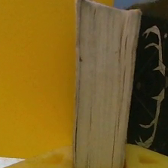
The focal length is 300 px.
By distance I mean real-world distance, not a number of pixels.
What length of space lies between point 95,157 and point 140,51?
0.167 m

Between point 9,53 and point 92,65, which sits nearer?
point 92,65

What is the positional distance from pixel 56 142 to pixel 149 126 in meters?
0.128

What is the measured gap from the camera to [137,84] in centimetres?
22.9

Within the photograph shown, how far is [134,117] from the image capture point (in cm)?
22.7

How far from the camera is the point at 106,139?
0.247 feet

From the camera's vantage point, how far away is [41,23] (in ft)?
1.007

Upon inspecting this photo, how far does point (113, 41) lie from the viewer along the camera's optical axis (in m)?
0.072

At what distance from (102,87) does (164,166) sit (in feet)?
0.086

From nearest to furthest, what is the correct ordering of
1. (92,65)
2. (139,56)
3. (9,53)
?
(92,65)
(139,56)
(9,53)

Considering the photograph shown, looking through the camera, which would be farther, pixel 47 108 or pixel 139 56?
pixel 47 108

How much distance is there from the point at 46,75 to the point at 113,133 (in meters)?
0.236

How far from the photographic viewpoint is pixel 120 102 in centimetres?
7.5

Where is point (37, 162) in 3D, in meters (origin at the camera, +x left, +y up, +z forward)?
(0.012, -0.020, 0.081)

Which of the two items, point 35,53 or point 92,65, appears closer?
point 92,65

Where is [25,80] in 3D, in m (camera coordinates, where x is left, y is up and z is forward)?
(0.058, 0.004, 0.298)

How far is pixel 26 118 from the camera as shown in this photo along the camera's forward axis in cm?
29.7

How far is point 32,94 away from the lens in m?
0.300

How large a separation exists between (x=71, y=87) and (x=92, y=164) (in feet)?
0.789

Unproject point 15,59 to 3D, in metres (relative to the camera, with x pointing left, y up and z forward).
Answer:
(0.068, 0.024, 0.296)

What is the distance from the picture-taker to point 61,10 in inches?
12.40

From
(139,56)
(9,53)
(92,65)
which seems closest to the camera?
(92,65)

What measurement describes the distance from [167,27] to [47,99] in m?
0.153
